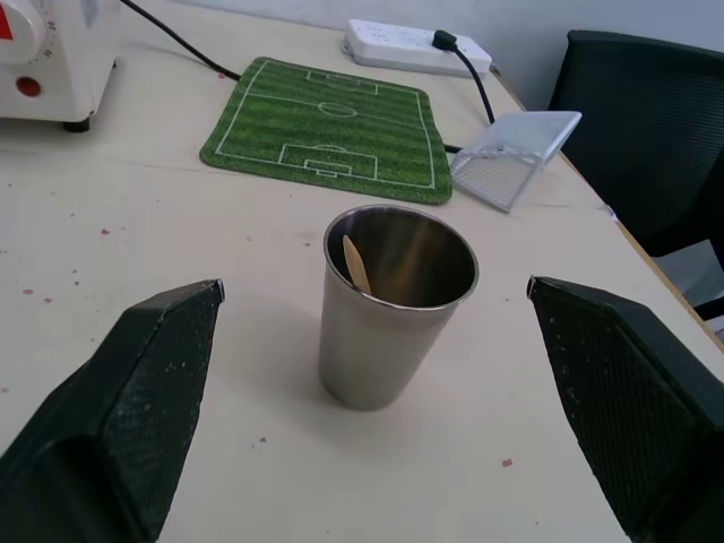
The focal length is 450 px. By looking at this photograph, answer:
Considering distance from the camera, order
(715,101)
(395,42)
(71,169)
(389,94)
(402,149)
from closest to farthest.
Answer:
(71,169) → (402,149) → (389,94) → (395,42) → (715,101)

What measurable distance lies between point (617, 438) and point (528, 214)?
1.134 ft

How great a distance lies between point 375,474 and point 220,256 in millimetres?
156

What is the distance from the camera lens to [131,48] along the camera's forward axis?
47.0 cm

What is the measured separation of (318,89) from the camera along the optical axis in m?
0.475

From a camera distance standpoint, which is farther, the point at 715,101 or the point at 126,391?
the point at 715,101

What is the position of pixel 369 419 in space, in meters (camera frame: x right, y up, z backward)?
(0.007, -0.073, -0.215)

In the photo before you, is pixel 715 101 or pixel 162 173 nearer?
pixel 162 173

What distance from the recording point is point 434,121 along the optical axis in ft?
1.605

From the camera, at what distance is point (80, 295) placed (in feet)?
0.762

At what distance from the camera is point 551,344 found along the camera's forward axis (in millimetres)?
93

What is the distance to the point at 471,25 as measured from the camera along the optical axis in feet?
2.265

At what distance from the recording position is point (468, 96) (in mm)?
570

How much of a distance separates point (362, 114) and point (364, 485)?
35.5 centimetres

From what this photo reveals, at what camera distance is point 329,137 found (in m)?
0.399

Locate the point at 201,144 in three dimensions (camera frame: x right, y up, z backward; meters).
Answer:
(-0.125, 0.101, -0.363)

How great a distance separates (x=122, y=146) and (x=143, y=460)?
0.333 m

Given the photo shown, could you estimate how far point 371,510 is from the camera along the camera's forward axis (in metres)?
0.184

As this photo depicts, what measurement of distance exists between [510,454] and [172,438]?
7.43 inches

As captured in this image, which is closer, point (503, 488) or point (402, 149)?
point (503, 488)

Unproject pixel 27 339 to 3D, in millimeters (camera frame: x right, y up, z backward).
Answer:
(-154, -34, -208)

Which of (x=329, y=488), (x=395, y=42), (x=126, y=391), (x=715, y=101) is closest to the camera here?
(x=126, y=391)
